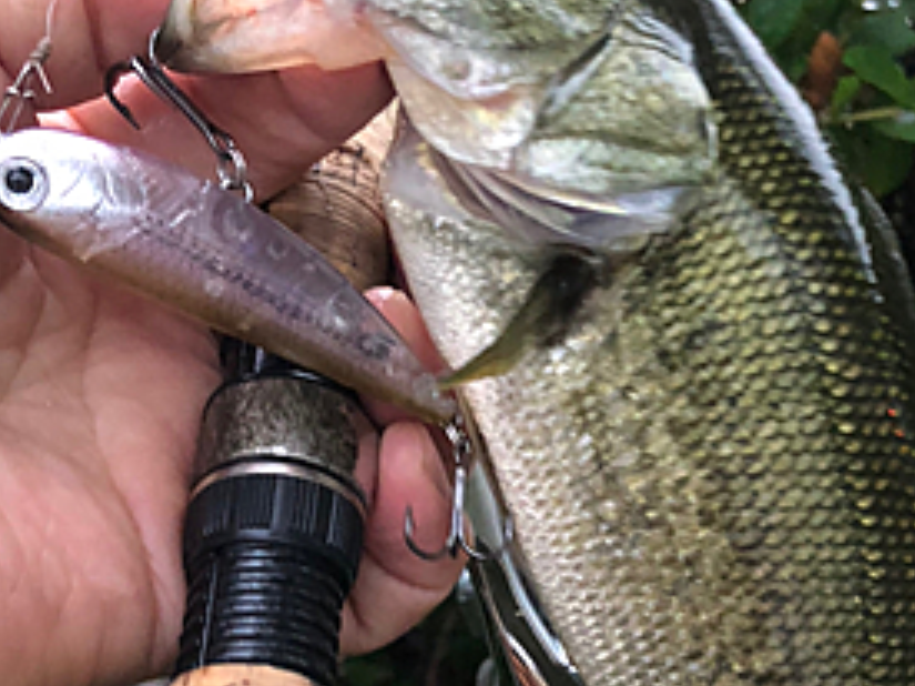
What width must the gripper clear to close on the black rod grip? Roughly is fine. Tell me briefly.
23 mm
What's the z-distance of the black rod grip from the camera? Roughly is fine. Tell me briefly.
The camera is 179 mm from the black rod grip.
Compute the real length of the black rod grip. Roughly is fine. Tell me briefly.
Somewhere around 40 mm.
